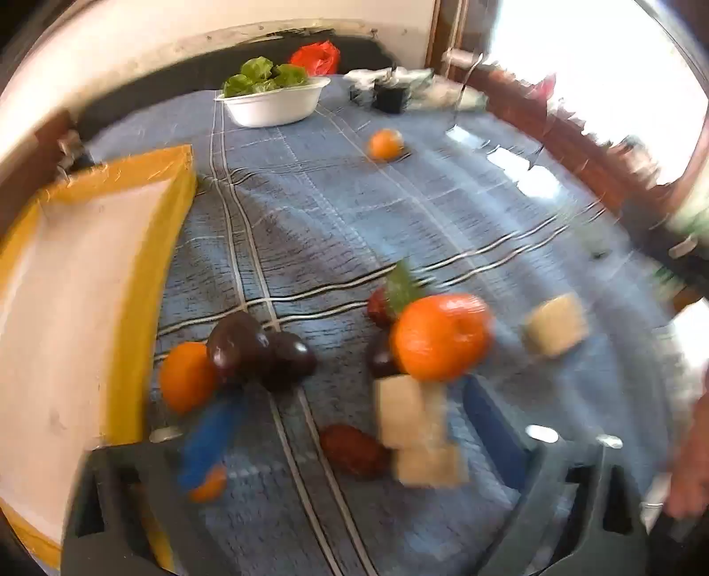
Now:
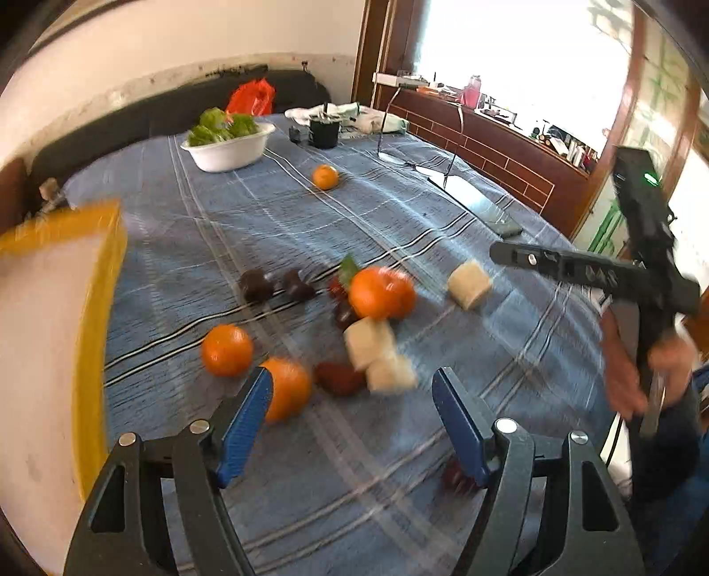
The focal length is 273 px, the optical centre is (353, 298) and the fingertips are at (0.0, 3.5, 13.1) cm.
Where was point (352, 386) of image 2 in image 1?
[371, 468]
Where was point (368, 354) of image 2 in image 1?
[403, 433]
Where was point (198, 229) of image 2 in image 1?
[216, 194]
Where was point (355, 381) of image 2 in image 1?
[376, 468]
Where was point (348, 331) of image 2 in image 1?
[382, 384]
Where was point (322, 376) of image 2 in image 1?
[329, 446]
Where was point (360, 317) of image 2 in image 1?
[403, 371]
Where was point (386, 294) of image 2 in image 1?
[453, 350]
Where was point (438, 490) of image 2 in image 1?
out of view
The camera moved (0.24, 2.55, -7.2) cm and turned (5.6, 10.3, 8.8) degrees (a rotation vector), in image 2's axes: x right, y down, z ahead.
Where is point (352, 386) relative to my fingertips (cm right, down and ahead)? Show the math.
Same point in image 1: (371, 468)
Lens distortion: too large to triangulate
Depth by eye ≈ 16.2 cm
Right of the camera ≈ 0.0 cm
Down from the camera ≈ 5.4 cm
From the fingertips = (right, down, depth) − fingertips = (0.0, 5.4, 16.2) − (0.0, 3.5, 13.1) = (0.0, 1.9, 3.1) cm
Would the fingertips close on that exact spot? no
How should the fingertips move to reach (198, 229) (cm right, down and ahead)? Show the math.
Same point in image 1: (216, 194)
Lens distortion: significant, but it mostly cancels in the depth
Without the rotation = (216, 194) rotated by (-5.6, -10.3, -8.8) degrees = (139, 241)
Shift in x = 139 − 198 = -59 px
Pixels from centre = 139 − 353 = -214 px
Depth = (focal length × move right − pixels from centre × move ahead) / shift = (273 × 0.24 − (-214) × (-7.2)) / (-59) = (65.52 − 1540.8) / (-59) = -1475.28 / (-59) = 25.0 cm
Right of the camera ≈ -16.5 cm
Down from the camera ≈ -7.3 cm
From the fingertips = (right, down, depth) − fingertips = (-16.5, -7.3, 25.0) − (0.0, 3.5, 13.1) = (-16.5, -10.8, 11.9) cm
Would the fingertips close on that exact spot? no
